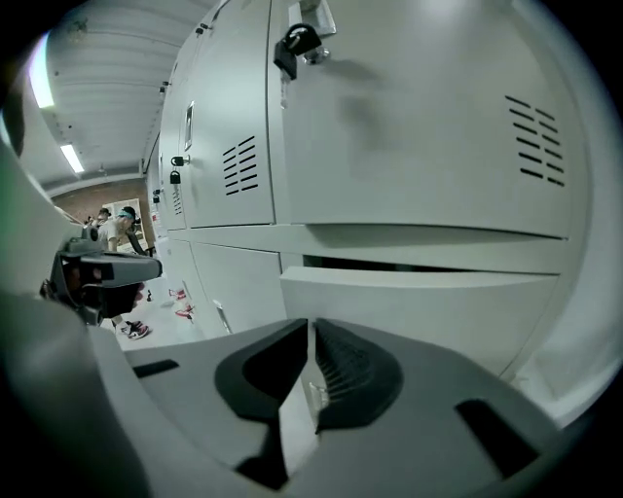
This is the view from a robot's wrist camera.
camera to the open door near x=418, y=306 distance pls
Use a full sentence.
The open door near x=418, y=306 sits 9.1 centimetres from the camera.

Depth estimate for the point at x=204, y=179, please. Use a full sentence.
The camera is separated from the point at x=204, y=179 by 19.8 centimetres.

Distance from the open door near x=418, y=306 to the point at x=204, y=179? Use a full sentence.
The point at x=204, y=179 and the open door near x=418, y=306 are 31.7 centimetres apart.

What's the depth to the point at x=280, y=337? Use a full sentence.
In camera coordinates, the point at x=280, y=337 has a depth of 7.4 centimetres.

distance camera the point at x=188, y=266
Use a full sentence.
From where the picture was taken, the point at x=188, y=266 is about 35.2 centimetres away.

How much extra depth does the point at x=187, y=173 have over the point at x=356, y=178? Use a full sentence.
Compared with the point at x=356, y=178, the point at x=187, y=173 is farther from the lens by 13.9 centimetres.

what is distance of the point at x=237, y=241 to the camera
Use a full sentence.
The distance from the camera to the point at x=237, y=241 is 19.2 centimetres.

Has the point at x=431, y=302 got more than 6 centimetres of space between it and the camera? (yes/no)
Yes

